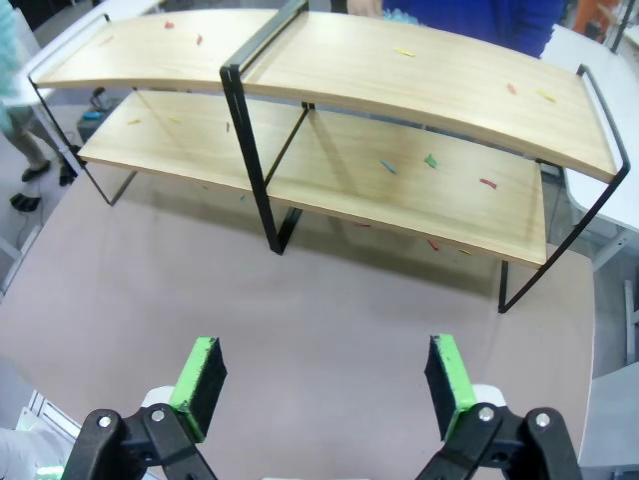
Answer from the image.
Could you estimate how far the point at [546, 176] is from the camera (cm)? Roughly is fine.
The point at [546, 176] sits about 177 cm away.

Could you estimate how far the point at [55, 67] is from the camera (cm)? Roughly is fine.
The point at [55, 67] sits about 43 cm away.

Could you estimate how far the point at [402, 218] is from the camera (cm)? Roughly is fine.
The point at [402, 218] sits about 46 cm away.

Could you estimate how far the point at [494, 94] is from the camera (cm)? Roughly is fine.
The point at [494, 94] sits about 32 cm away.

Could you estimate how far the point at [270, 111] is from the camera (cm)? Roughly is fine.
The point at [270, 111] sits about 59 cm away.

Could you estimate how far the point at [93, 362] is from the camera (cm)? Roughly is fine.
The point at [93, 362] sits about 53 cm away.

